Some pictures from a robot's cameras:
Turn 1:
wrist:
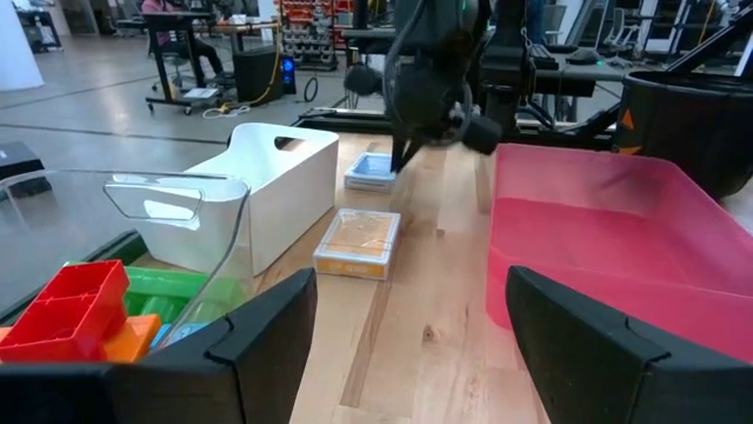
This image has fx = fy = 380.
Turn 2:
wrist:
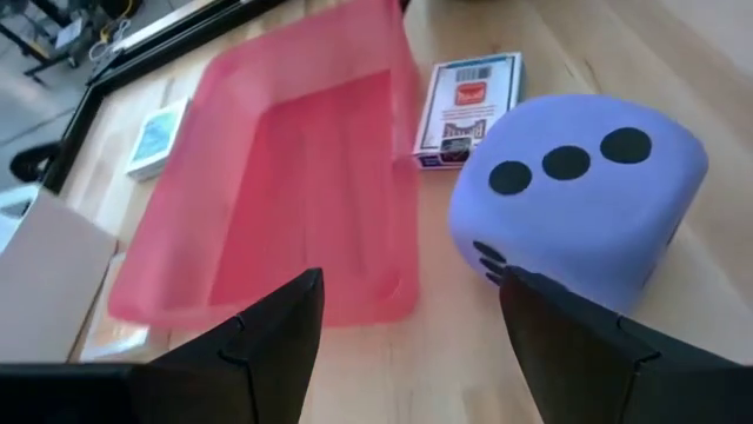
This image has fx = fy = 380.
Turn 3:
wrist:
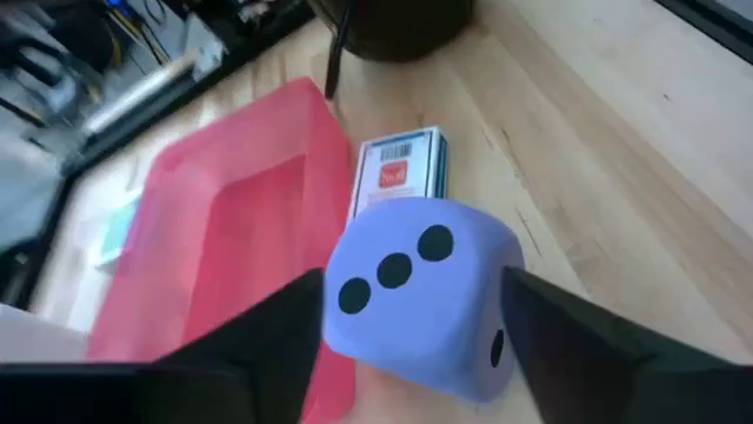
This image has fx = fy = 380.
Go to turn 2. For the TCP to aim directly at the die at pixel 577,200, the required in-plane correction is 61 millimeters right and 13 millimeters up.
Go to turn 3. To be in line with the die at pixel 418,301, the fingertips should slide 5 millimeters right.
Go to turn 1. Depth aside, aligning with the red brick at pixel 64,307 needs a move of 174 millimeters left and 57 millimeters down.
